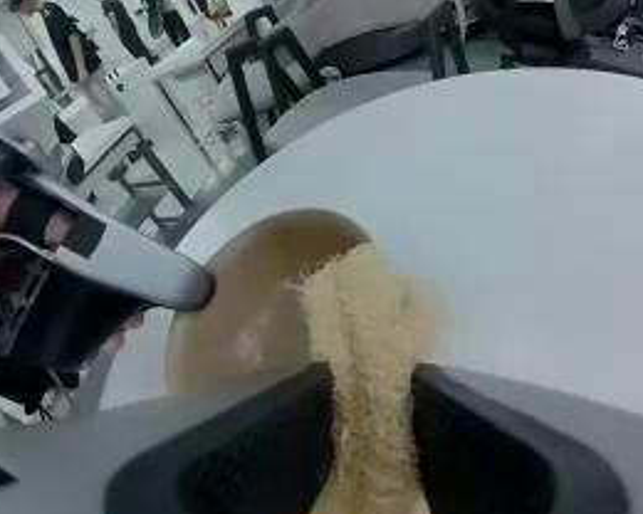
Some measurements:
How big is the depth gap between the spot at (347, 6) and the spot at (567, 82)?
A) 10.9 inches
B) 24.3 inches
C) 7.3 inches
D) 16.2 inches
B
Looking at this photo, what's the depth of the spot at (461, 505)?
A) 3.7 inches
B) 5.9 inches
A
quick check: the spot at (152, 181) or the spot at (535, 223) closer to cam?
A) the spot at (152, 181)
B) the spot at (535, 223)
B
